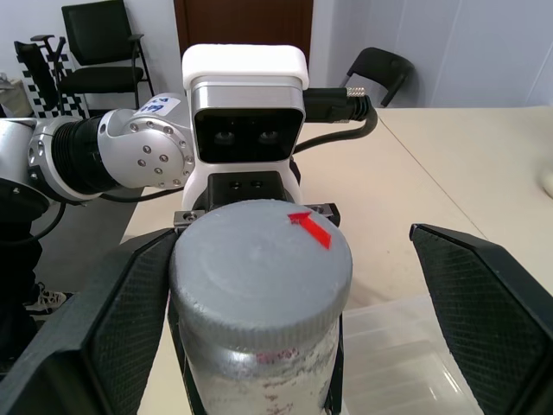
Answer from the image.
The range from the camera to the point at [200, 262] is 84 millimetres.
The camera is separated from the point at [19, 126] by 252 millimetres.
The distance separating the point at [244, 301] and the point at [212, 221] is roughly 28 millimetres.
